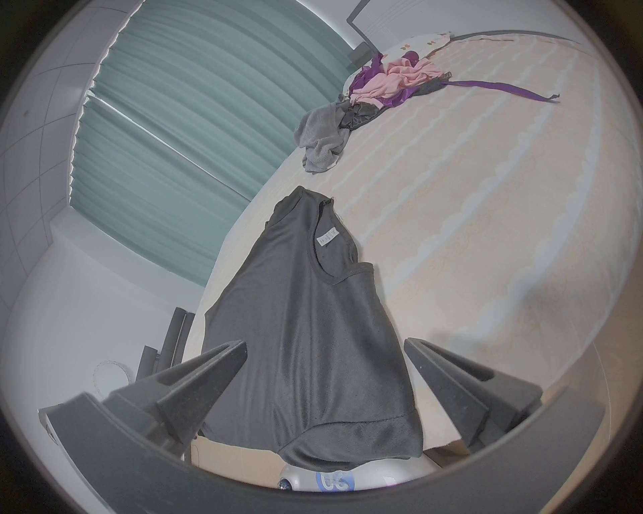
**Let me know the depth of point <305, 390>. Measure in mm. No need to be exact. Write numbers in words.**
One hundred forty-three millimetres.

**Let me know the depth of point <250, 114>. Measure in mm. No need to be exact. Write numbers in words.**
One thousand one hundred fifty-four millimetres.

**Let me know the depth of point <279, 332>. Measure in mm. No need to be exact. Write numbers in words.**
Two hundred twenty-one millimetres.

